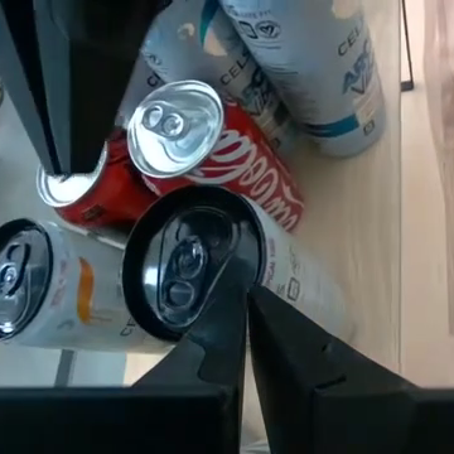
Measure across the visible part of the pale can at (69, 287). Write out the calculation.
Actual size ≈ 5.1 cm
Edges: (63, 348), (75, 232)
Size in pixels = √((75 - 63)² + (348 - 232)²) = 117 px
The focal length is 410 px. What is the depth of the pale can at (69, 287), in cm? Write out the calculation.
Distance = focal length · actual size / size in pixels = 410 · 5.1 / 117 = 17.9 cm
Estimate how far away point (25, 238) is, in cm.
17.8
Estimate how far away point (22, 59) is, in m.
0.107
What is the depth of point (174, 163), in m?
0.188
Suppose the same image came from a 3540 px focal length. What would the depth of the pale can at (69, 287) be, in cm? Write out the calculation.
Distance = focal length · actual size / size in pixels = 3540 · 5.1 / 117 = 154.3 cm
